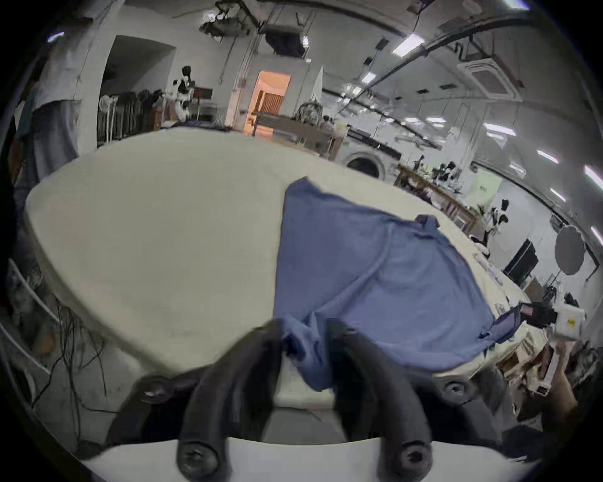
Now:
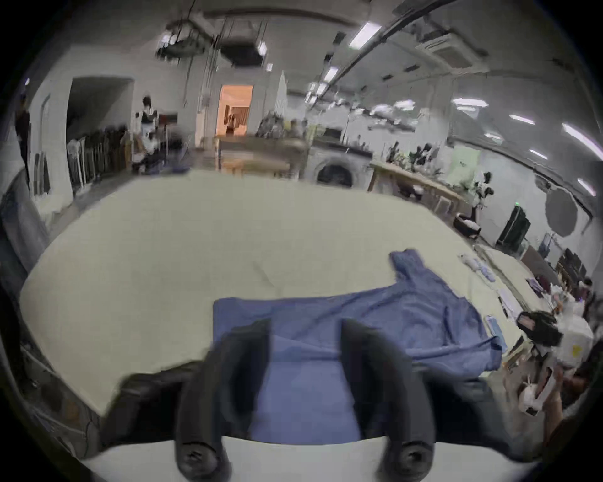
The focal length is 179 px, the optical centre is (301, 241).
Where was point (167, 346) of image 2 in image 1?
[204, 232]
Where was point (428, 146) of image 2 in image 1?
[452, 164]
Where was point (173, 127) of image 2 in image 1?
[206, 101]
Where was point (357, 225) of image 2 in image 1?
[387, 201]
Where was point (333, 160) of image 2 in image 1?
[364, 153]
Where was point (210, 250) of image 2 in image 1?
[259, 177]
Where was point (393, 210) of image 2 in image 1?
[416, 204]
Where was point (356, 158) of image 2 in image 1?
[385, 156]
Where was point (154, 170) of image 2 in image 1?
[196, 122]
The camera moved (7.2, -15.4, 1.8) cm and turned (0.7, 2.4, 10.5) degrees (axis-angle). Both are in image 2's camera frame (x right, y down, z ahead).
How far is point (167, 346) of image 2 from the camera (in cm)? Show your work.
Same point in image 1: (204, 232)
Lens distortion: too large to triangulate
Depth ≈ 20.1 cm
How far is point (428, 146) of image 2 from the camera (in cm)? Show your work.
Same point in image 1: (452, 164)
Lens distortion: too large to triangulate
Depth ≈ 328.6 cm
